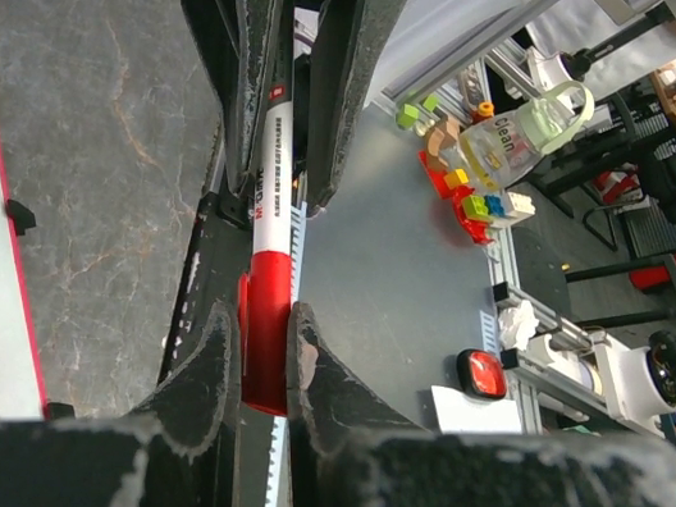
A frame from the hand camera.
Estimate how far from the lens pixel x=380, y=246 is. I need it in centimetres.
74.6
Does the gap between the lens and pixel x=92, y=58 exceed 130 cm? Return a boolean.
false
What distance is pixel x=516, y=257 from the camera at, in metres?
1.033
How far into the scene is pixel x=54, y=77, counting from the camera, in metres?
0.494
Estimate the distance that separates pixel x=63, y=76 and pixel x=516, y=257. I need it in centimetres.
80.6
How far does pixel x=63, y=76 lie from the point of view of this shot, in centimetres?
50.1
